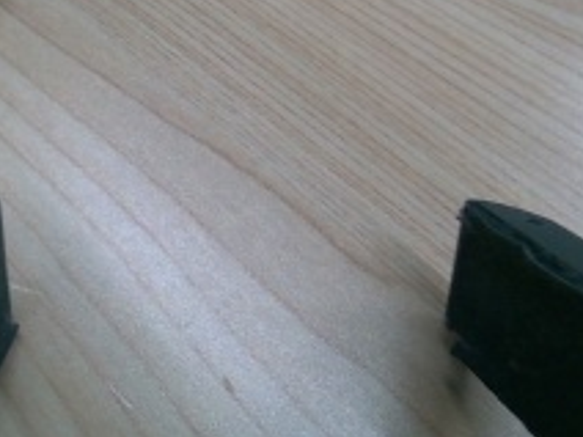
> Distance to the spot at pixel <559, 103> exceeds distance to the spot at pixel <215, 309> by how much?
3.4 cm
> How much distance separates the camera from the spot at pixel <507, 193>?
12.4 cm
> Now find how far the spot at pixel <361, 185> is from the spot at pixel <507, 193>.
2.8 cm
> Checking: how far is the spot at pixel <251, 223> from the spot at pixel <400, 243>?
2.7 cm
